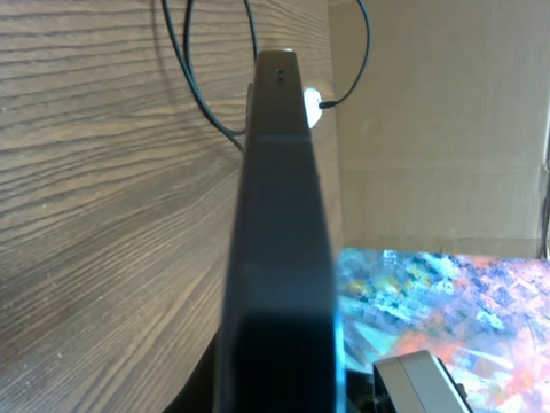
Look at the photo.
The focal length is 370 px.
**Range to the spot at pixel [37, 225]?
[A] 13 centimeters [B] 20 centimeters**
[B]

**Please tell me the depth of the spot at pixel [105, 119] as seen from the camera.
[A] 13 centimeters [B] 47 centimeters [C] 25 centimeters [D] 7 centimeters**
[C]

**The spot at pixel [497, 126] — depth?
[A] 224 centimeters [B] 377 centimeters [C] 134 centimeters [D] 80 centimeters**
[D]

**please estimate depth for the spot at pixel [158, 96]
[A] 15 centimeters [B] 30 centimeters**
[B]

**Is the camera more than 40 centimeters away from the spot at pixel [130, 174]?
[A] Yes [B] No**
[B]

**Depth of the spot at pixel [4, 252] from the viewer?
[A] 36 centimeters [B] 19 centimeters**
[B]

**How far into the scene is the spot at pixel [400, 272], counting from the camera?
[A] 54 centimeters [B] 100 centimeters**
[B]

